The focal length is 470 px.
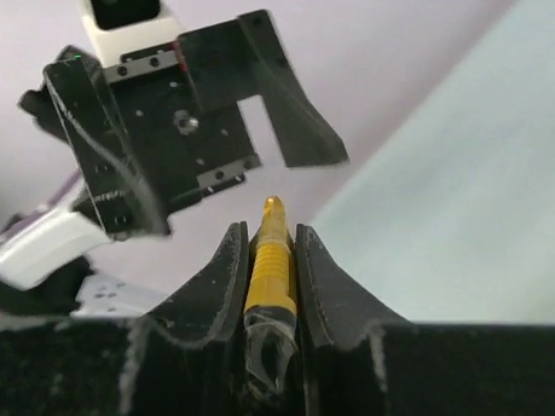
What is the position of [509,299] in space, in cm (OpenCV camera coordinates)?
(25.9, 10.2, 53.0)

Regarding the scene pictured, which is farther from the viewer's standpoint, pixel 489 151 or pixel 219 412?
pixel 489 151

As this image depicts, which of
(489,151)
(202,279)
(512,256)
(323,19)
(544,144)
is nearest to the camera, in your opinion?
(202,279)

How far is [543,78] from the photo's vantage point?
65.6cm

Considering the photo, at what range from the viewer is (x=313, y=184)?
918 mm

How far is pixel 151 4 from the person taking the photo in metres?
0.28

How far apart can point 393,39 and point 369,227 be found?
0.34 m

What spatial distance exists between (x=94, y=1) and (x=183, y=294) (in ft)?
0.79

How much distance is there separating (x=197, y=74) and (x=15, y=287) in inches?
14.42

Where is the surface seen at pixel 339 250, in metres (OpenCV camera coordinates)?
(0.102, 0.070, 0.790)

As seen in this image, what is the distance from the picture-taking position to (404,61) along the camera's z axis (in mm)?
843

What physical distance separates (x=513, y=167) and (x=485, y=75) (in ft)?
0.69

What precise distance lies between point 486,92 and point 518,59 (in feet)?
0.22

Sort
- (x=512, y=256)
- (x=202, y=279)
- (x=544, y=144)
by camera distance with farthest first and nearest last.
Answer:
(x=544, y=144), (x=512, y=256), (x=202, y=279)

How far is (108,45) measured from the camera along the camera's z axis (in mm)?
279

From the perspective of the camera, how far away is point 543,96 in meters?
0.64

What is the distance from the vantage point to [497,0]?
82.8 cm

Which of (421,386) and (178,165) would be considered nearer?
(421,386)

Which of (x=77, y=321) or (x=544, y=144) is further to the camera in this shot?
(x=544, y=144)

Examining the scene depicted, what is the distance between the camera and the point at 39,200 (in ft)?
2.68

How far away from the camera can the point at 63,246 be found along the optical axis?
0.46 m

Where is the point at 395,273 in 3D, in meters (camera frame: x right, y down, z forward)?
(0.167, 0.092, 0.673)

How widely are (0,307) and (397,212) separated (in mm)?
542
